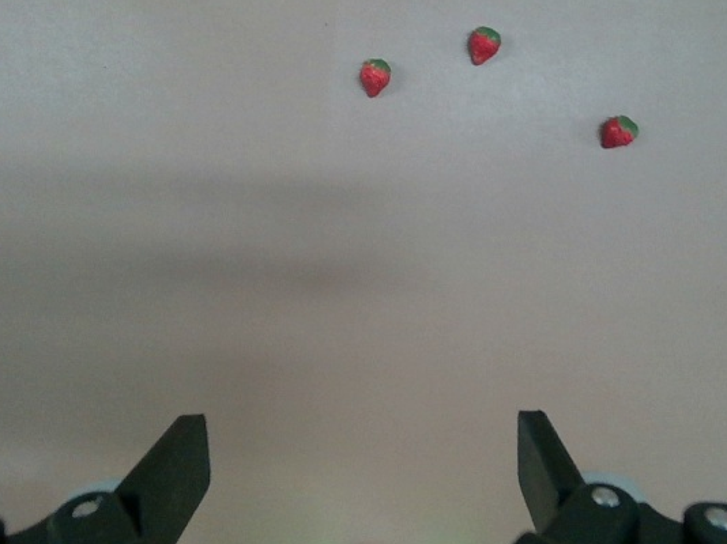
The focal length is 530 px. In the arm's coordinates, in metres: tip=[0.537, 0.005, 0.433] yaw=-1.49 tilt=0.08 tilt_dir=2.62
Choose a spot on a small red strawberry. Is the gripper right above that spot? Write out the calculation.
Small red strawberry: at (375, 75)
Spot straight below the gripper: (403, 208)
Offset right in the image ≈ -0.027 m
Offset up in the image ≈ 0.144 m
Image right, in the arm's axes = (cos(yaw), sin(yaw)) = (cos(-1.49), sin(-1.49)) = (0.081, -0.997)
Image up, in the arm's axes = (-sin(yaw), cos(yaw)) = (0.997, 0.081)
Move = offset right * image right + offset up * image up = -0.027 * (0.081, -0.997) + 0.144 * (0.997, 0.081) = (0.141, 0.039) m
Target = tip + move = (0.537, 0.005) + (0.141, 0.039) = (0.678, 0.044) m
Distance to move = sqrt(0.141^2 + 0.039^2) = 0.146 m
Lined up (within 0.02 m)? 0.146 >= 0.02, so no
